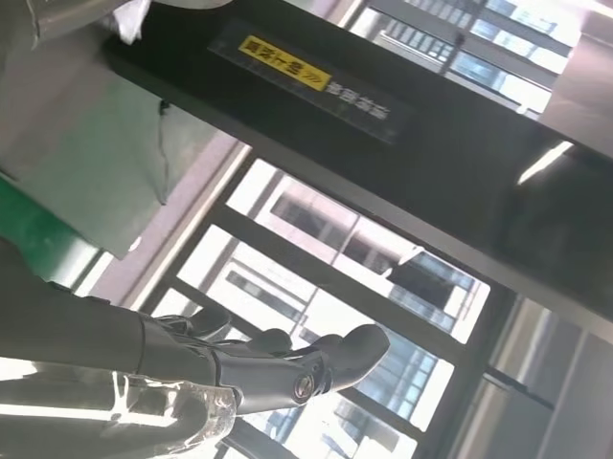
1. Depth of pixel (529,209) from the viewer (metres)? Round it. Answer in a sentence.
The z-distance from the camera to pixel (529,209) is 0.37 m.
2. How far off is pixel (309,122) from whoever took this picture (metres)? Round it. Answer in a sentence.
Pixel (309,122) appears at a camera distance of 0.38 m.
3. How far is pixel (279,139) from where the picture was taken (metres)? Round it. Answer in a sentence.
The z-distance from the camera to pixel (279,139) is 0.37 m.
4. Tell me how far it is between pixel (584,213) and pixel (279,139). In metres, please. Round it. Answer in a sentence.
Measured point to point, pixel (584,213) and pixel (279,139) are 0.27 m apart.
